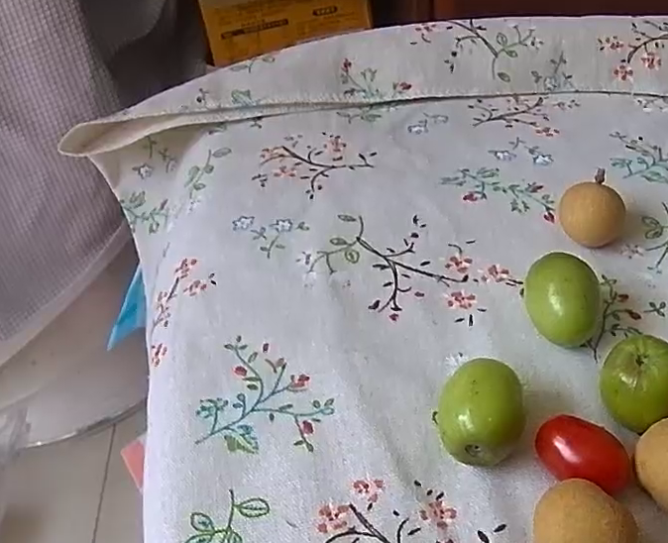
[request] Is distance camera to the surface at (514,320) smaller than 0.15 m? True or false?
[reply] False.
[request] What is the range offset of the surface at (332,185) behind the surface at (658,411)? (Unit: metres)
[reply] About 0.128 m.
[request] Could you check which is nearer to the camera, the surface at (286,200) or the surface at (592,289)?
[reply] The surface at (592,289).
[request] How far is the surface at (265,437) from where the picture was taken? (Unit: metres)
[reply] About 0.236 m.
[request] What is the depth value of the surface at (393,369)? (Unit: metres)
[reply] About 0.252 m.
